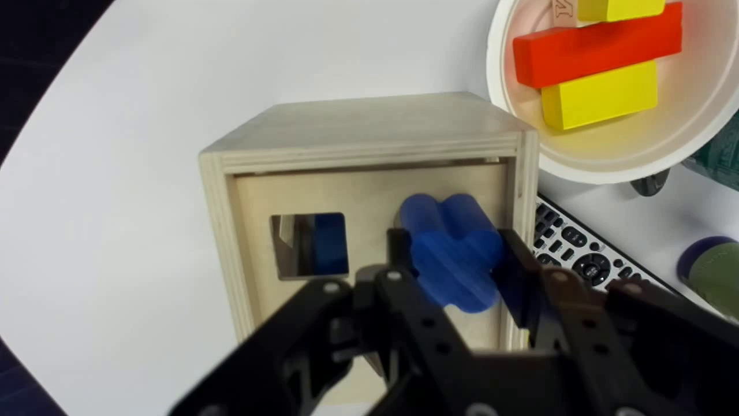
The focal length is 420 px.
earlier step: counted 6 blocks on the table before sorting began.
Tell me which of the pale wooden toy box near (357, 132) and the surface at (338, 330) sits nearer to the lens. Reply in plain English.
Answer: It looks like the surface at (338, 330) is nearer.
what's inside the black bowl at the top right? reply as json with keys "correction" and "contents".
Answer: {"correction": "the bowl is white, not black", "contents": "red and yellow blocks, plus part of a wooden piece"}
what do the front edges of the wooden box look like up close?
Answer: they show thin layered stripes, like the edge of plywood.
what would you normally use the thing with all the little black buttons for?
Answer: it's a remote control, normally used to operate something like a tv from a distance.
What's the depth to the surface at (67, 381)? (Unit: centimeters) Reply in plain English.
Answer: Estimated at 39.9 cm.
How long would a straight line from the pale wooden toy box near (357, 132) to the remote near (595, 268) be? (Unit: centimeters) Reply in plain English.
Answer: That's roughly 23.9 cm.
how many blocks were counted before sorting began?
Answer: 6 blocks were counted before sorting began.
